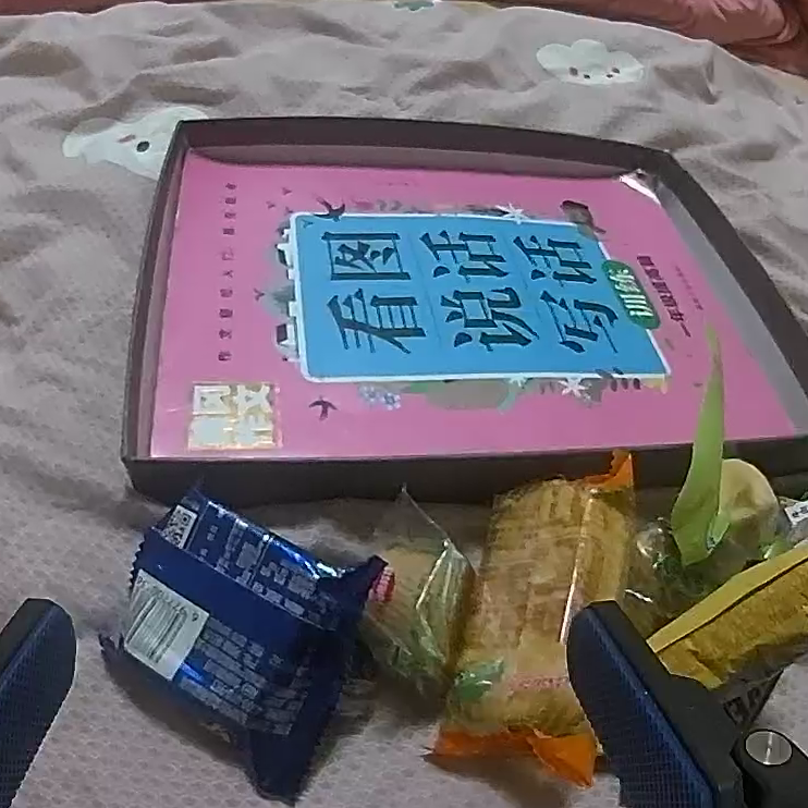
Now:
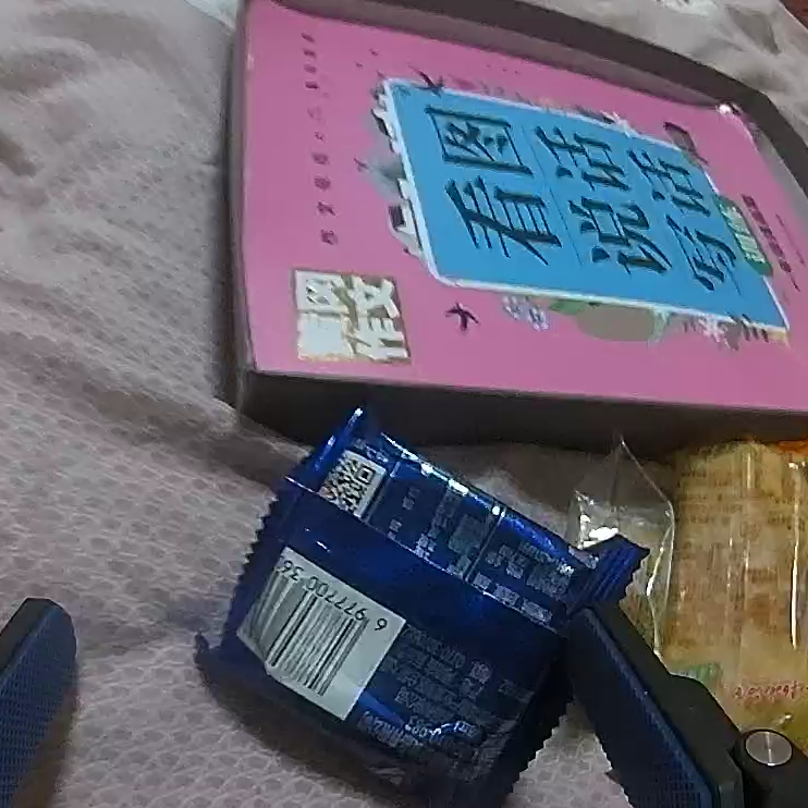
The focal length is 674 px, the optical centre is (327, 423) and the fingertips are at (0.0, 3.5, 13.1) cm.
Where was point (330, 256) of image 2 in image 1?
[223, 371]
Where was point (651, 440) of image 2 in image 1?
[477, 487]
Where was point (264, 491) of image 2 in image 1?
[141, 537]
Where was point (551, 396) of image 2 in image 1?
[386, 459]
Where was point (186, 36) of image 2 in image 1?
[127, 202]
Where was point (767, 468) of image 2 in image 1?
[561, 500]
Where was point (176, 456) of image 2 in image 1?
[94, 519]
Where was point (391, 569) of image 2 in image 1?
[199, 580]
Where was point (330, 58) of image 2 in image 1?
[247, 202]
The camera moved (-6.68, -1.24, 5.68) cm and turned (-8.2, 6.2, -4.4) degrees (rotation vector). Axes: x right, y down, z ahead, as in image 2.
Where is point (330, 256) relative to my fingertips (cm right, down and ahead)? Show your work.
Match in image 1: (223, 371)
Lens distortion: small
Corrected for the turn = (223, 371) rotated by (8.2, -6.2, 4.4) degrees = (152, 259)
Disparity in x = 152 - 330 = -178 px
Pixels from centre = 152 - 327 = -175 px
Depth = (focal length * move right - pixels from centre * move ahead) / disparity = (674 * (-6.68) - (-175) * 5.68) / (-178) = (-4502.32 - (-994)) / (-178) = -3508.32 / (-178) = 19.7 cm
Right of the camera = (x - centre x) * depth / focal length = (330 - 327) * 19.7 / 674 = 0.1 cm
Down from the camera = (y - centre y) * depth / focal length = (256 - 423) * 19.7 / 674 = -4.9 cm
Offset = (right, down, depth) - fingertips = (0.1, -4.9, 19.7) - (0.0, 3.5, 13.1) = (0.1, -8.4, 6.6) cm
Between the fingers? no
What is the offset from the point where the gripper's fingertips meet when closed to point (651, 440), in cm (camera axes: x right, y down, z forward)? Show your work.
Match in image 1: (477, 487)
Lens distortion: too large to triangulate
Estimated depth ≈ 16.7 cm
Right of the camera ≈ 8.8 cm
Down from the camera ≈ 0.5 cm
Offset = (right, down, depth) - fingertips = (8.8, 0.5, 16.7) - (0.0, 3.5, 13.1) = (8.8, -3.0, 3.6) cm
Between the fingers? no
